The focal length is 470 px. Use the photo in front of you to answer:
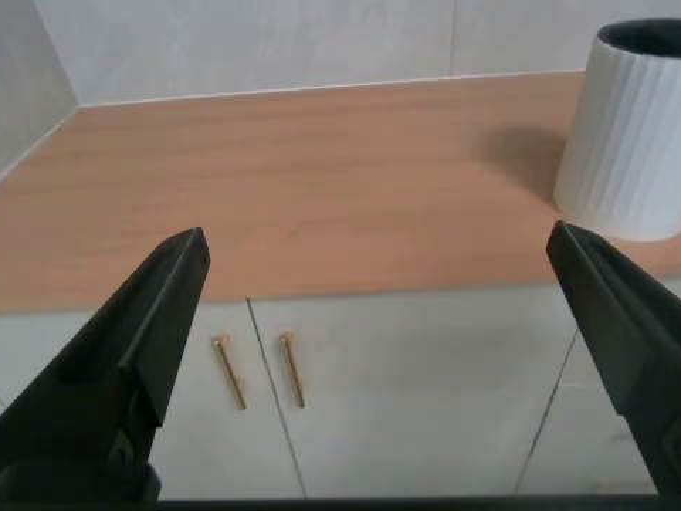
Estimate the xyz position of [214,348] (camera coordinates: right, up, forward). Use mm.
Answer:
(-150, -111, 555)

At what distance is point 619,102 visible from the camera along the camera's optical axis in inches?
17.54

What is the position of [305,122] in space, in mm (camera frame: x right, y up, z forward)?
(-62, 238, 837)

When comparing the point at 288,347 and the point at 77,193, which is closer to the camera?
the point at 288,347

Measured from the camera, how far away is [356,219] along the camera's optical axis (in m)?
0.581

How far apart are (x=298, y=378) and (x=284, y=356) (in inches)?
1.32

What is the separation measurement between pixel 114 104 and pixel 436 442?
0.933 meters

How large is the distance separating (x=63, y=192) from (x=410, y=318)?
0.547 meters

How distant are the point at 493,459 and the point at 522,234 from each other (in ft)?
1.580

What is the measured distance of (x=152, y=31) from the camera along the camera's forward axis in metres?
0.906

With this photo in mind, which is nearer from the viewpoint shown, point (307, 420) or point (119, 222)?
point (119, 222)

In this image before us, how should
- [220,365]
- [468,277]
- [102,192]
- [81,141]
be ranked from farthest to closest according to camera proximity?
[81,141], [102,192], [220,365], [468,277]

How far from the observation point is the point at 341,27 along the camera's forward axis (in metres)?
0.900

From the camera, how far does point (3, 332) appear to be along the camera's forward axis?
563mm

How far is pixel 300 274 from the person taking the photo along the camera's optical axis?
506 mm

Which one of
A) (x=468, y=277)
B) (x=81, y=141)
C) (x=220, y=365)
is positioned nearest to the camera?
(x=468, y=277)

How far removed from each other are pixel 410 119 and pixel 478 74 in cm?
25.5

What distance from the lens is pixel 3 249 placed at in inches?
23.24

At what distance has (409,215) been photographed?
0.581 metres

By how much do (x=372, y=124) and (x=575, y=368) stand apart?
1.641ft

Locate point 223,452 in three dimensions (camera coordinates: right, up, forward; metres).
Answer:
(-0.200, -0.336, 0.788)

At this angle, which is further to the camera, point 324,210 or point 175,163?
point 175,163

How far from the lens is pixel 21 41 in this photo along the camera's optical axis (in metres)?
0.807
